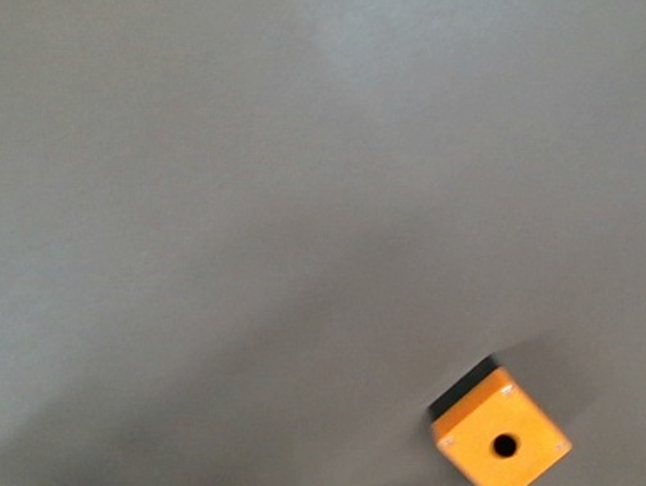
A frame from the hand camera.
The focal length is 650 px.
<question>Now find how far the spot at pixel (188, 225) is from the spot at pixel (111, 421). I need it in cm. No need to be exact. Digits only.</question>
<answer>18</answer>
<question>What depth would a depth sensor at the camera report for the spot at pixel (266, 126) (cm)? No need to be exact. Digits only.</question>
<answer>49</answer>
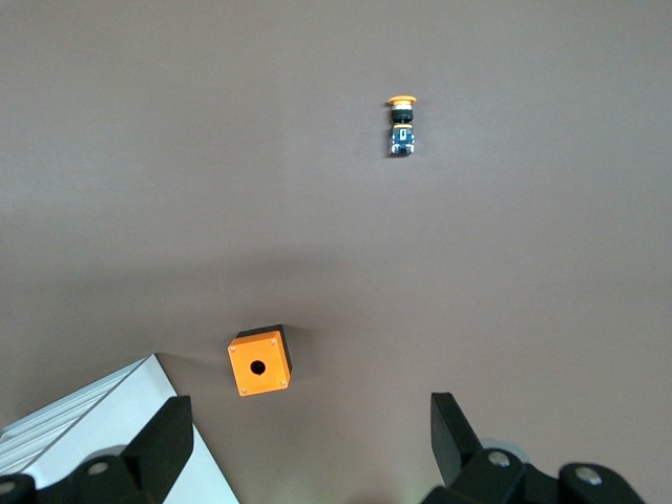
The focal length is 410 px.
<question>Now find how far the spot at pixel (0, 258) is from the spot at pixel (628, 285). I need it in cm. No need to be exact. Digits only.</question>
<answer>97</answer>
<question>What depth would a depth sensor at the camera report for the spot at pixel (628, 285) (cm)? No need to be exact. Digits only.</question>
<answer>62</answer>
